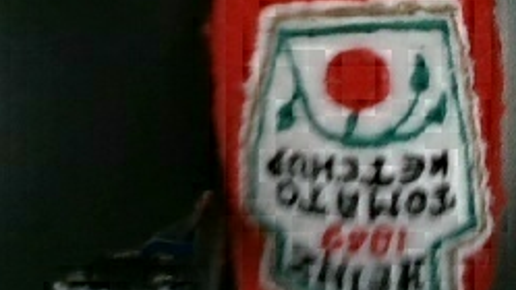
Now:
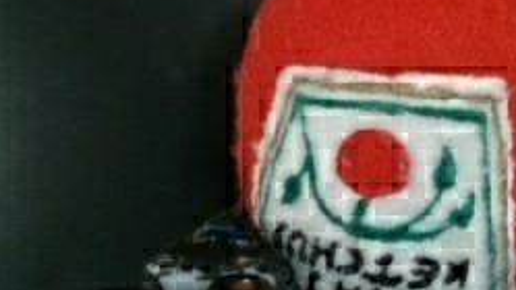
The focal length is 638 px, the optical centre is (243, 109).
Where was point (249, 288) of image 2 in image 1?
on the gripper
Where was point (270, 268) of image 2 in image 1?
on the gripper
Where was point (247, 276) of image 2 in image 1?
on the gripper
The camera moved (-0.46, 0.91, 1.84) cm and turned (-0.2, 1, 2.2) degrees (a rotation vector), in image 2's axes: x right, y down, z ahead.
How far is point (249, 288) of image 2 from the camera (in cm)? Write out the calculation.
In image 1: it moves with the camera, so can't triangulate
Depth ≈ 10.9 cm
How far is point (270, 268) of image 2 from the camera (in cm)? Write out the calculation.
In image 1: it moves with the camera, so can't triangulate
Depth ≈ 12.0 cm
